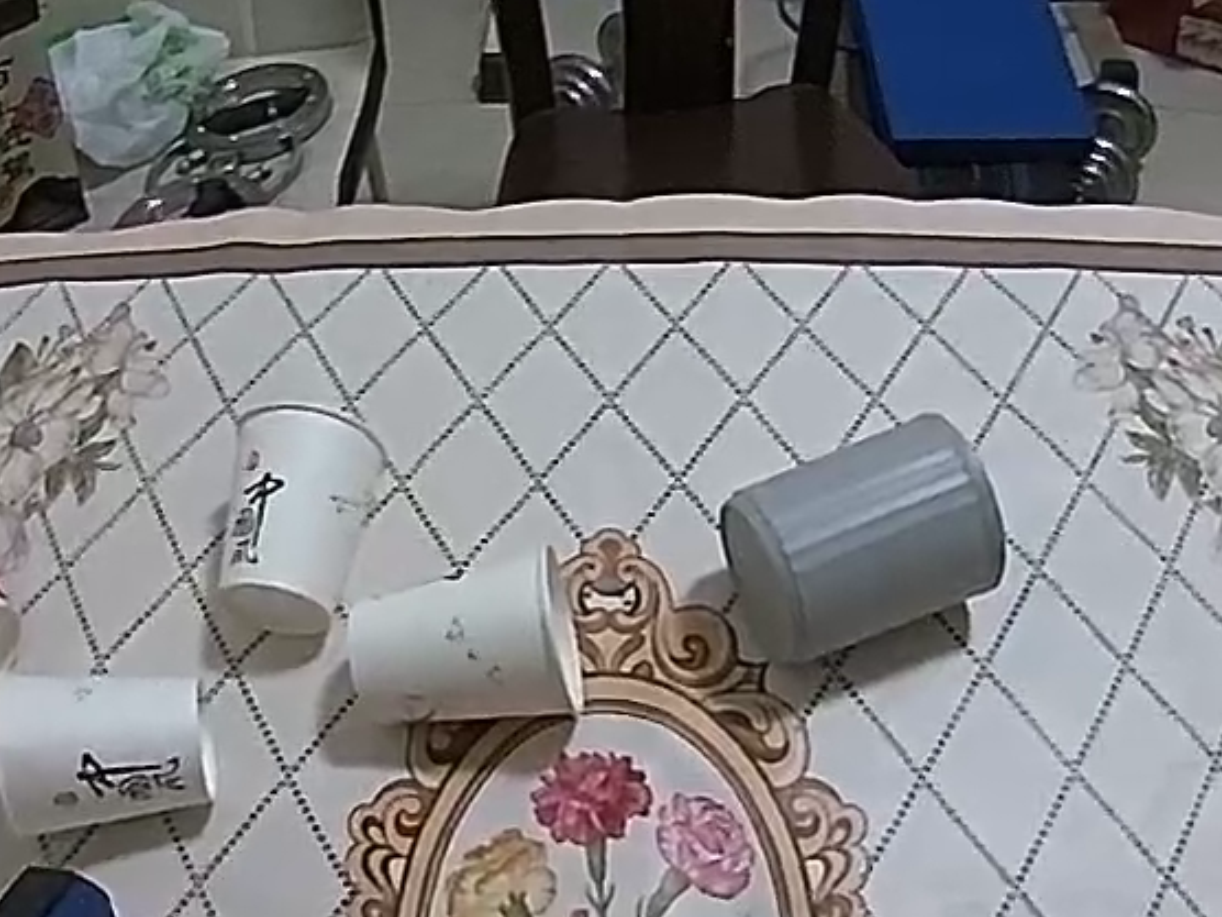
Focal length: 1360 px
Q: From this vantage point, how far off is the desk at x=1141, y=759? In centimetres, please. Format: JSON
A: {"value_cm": 57.2}
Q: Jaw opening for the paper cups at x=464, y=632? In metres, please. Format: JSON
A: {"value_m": 0.060}
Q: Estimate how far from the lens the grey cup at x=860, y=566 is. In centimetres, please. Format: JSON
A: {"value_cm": 55.5}
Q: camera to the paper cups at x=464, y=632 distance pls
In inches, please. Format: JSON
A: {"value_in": 21.3}
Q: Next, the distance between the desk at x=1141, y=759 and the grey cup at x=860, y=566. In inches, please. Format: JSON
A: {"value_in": 6.3}
